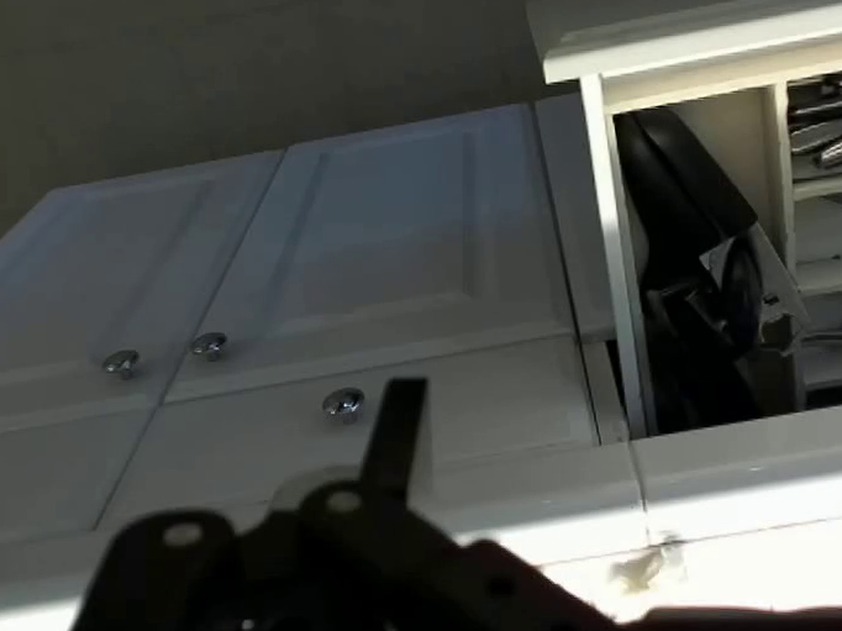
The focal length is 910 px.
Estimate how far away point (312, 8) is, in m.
1.168
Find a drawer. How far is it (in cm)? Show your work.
Pixel: (230, 442)
Edges: (130, 466), (584, 389)
Span in the image = sqrt((584 - 130)**2 + (466 - 389)**2) = 460 px
Physical span ~ 32.9 cm
Distance from the camera = focal length * physical span / span in the image = 910 * 32.9 / 460 = 65.1 cm
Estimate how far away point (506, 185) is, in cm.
99.3
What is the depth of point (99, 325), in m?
0.862
